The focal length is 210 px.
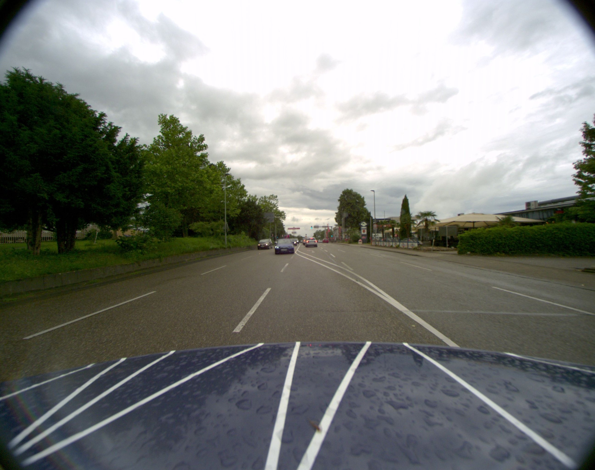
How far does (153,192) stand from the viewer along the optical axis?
14.0 metres

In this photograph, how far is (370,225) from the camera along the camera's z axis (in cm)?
4596

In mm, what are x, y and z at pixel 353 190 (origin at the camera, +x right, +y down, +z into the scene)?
(18985, -16254, 72533)

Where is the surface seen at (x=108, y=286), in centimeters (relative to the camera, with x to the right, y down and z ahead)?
(-779, 203, 857)

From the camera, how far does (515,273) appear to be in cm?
943

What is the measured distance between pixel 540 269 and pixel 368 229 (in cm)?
3650

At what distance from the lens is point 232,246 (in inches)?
941

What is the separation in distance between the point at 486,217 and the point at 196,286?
88.7 feet

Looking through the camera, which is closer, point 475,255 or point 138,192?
point 138,192

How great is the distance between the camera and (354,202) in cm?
6916

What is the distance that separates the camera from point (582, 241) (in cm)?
1416

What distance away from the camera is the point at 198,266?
13.4 meters

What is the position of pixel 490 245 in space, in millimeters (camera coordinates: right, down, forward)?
(13340, 560, 14495)

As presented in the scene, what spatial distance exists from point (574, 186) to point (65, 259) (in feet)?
113

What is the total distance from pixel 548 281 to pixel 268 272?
36.8 ft

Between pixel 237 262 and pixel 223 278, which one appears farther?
pixel 237 262

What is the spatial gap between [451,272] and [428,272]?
114 centimetres

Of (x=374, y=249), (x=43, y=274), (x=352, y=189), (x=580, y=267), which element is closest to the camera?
(x=43, y=274)

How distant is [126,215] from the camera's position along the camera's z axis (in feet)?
38.5

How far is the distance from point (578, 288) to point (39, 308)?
16502 millimetres

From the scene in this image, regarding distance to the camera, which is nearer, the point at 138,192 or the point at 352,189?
the point at 138,192

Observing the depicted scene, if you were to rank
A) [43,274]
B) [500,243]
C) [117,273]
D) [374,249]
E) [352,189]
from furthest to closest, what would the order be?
[352,189] → [374,249] → [500,243] → [117,273] → [43,274]

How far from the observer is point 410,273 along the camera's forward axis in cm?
948
